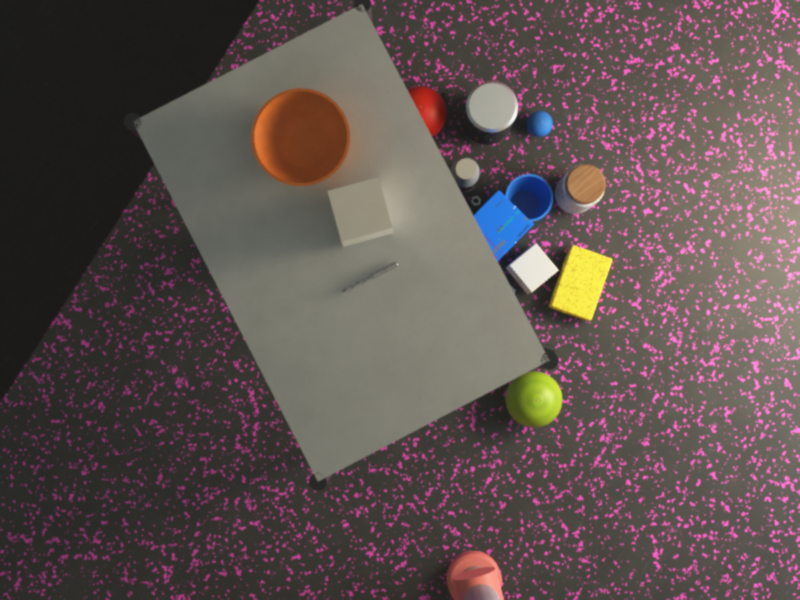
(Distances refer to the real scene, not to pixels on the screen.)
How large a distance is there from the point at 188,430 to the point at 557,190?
0.656 meters

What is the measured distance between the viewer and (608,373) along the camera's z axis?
70.82 inches

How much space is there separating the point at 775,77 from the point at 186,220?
1031 mm

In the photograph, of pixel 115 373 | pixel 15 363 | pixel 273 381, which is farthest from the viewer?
pixel 15 363

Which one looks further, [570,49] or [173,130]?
[570,49]

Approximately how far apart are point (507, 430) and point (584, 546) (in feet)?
0.678

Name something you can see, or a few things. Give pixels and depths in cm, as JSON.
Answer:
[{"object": "block", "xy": [532, 269], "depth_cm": 175.4}, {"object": "bottle", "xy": [465, 173], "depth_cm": 171.6}]

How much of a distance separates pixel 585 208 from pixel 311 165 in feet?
2.128

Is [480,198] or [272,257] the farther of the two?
[480,198]

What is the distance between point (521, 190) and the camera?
1807mm

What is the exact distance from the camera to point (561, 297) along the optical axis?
1.768m

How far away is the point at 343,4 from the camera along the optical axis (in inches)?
71.84

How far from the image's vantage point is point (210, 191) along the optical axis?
1206mm

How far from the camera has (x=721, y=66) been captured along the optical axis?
1.821 meters

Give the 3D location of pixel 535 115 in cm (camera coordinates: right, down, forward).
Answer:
(20.1, -27.4, 178.2)

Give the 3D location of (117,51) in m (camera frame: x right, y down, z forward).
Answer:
(-0.651, -0.572, 2.761)

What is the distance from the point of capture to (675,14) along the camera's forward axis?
5.986ft

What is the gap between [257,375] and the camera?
1.798 metres
